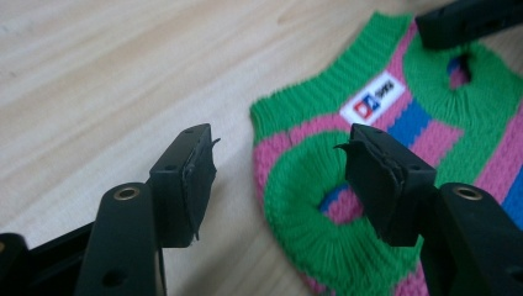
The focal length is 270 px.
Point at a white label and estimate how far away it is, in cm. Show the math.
Position in the image: (371, 101)
Edge pixels: (362, 90), (383, 112)
Span in pixels = sqrt((383 - 362)^2 + (112 - 90)^2) = 30 px
Physical span: about 1.5 cm
Depth = focal length * physical span / span in pixels = 270 * 1.5 / 30 = 13.5 cm
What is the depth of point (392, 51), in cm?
14.5
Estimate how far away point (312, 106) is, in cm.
12.5
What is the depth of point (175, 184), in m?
0.071
